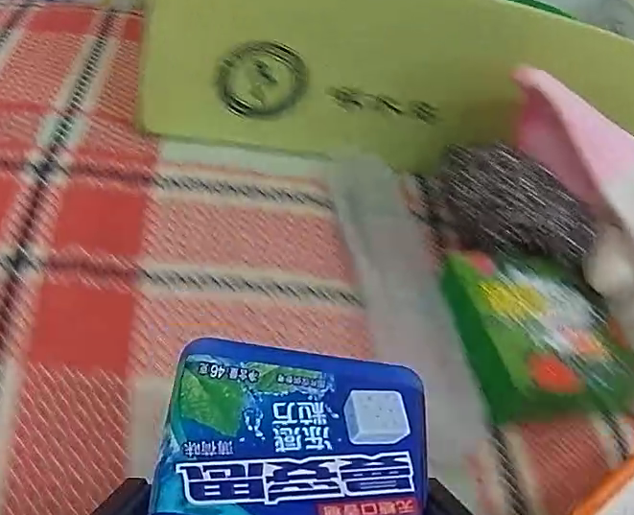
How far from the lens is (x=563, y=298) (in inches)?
9.52

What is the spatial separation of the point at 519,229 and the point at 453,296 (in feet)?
0.119

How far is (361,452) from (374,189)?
18.1 centimetres

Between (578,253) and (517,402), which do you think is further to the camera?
(578,253)

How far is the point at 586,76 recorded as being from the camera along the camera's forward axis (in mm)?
277

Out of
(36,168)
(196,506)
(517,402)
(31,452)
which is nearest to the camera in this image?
(196,506)

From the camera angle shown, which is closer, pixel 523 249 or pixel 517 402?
pixel 517 402

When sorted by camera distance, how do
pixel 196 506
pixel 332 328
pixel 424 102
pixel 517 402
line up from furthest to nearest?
pixel 424 102
pixel 332 328
pixel 517 402
pixel 196 506

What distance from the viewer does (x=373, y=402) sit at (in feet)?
0.430

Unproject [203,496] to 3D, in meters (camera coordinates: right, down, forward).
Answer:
(-0.019, 0.041, 0.116)

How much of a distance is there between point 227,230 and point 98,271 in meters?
0.051

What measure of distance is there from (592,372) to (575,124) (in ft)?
0.298

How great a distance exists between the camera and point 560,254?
0.811ft

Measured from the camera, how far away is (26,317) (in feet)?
0.666

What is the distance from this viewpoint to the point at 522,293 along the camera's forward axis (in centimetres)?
23.8

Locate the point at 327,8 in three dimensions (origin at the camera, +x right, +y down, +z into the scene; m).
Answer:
(0.004, -0.091, 0.250)

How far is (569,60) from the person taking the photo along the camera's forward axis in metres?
0.272

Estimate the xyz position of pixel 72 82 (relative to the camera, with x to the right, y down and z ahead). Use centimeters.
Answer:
(-10.8, -8.0, 30.0)

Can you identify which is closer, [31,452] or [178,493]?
[178,493]

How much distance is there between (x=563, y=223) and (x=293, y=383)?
0.153 metres

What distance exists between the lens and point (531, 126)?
27.7cm

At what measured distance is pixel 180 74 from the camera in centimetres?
26.3

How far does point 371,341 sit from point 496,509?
68 mm
